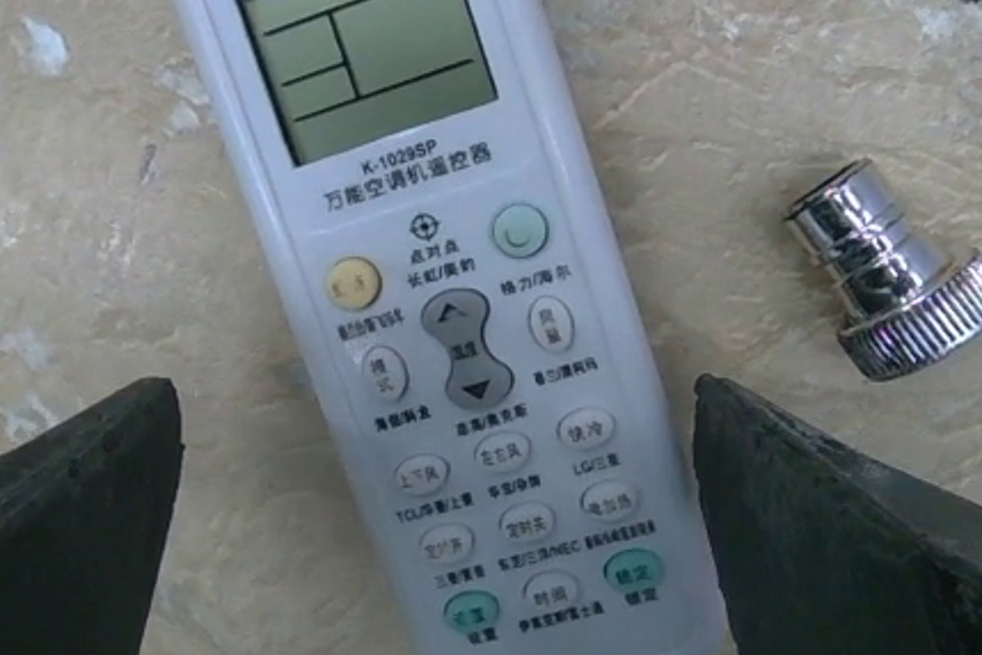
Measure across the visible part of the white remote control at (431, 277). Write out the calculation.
Real size ≈ 4.8 cm
Opposite edges: (290, 322), (607, 222)
Apparent size = √((607 − 290)² + (322 − 222)²) = 332 px
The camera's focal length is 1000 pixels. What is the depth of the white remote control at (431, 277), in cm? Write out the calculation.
Distance from the camera = focal length × real size ÷ apparent size = 1000 × 4.8 ÷ 332 = 14.5 cm
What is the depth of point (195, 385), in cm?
17.2
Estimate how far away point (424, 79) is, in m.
0.137
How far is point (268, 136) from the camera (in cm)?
14.1
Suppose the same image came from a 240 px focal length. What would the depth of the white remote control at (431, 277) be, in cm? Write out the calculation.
Distance from the camera = focal length × real size ÷ apparent size = 240 × 4.8 ÷ 332 = 3.5 cm
